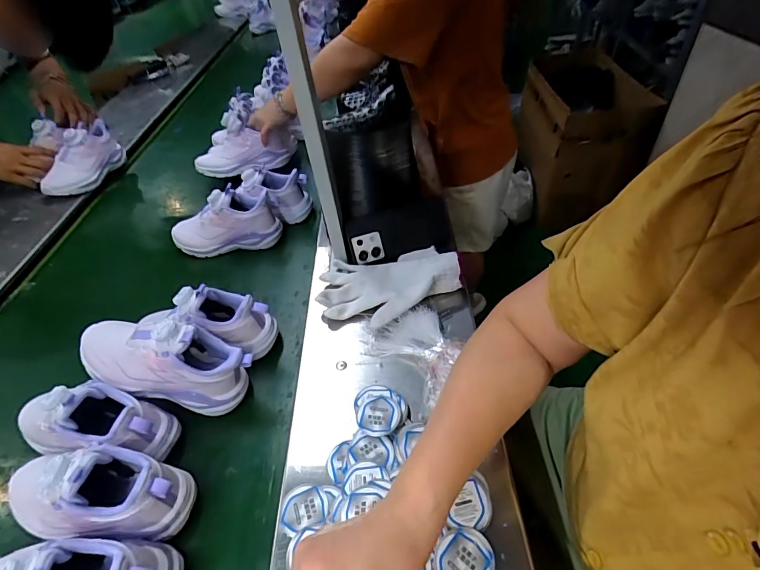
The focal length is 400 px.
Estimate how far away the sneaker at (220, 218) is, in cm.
75.7
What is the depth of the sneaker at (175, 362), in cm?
49.5
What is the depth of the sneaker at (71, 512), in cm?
41.6
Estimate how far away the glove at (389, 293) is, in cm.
58.6
